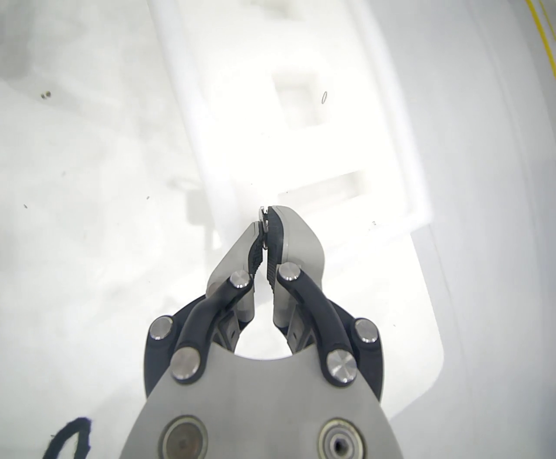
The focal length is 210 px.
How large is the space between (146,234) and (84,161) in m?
0.086

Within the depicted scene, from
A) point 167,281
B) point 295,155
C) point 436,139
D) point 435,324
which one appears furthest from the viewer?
point 436,139

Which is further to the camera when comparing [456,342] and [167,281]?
[456,342]

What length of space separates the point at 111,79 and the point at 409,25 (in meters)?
1.480

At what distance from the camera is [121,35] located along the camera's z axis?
0.184m

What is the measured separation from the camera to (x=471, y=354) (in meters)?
1.118

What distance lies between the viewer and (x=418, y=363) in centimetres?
28.1

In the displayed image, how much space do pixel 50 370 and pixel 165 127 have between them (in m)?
0.265

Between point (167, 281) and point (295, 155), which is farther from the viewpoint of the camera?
point (167, 281)

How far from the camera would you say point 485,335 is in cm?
113.5

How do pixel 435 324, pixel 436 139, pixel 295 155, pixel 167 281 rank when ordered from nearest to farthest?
pixel 295 155 < pixel 167 281 < pixel 435 324 < pixel 436 139

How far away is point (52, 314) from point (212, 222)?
17.2cm

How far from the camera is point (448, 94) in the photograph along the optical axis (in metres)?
1.019

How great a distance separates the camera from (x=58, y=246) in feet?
0.603

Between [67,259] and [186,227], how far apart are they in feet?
0.363

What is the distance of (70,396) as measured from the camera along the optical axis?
0.190m

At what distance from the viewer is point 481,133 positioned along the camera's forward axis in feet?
3.519

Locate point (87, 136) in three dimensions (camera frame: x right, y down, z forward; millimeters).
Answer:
(-166, -80, 184)

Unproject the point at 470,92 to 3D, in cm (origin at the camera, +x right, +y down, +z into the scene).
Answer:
(115.5, -74.7, 105.0)

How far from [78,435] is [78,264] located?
0.617 feet

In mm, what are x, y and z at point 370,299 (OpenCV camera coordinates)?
(129, 96, 257)

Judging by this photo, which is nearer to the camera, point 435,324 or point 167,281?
point 167,281

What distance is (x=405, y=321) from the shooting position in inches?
10.68
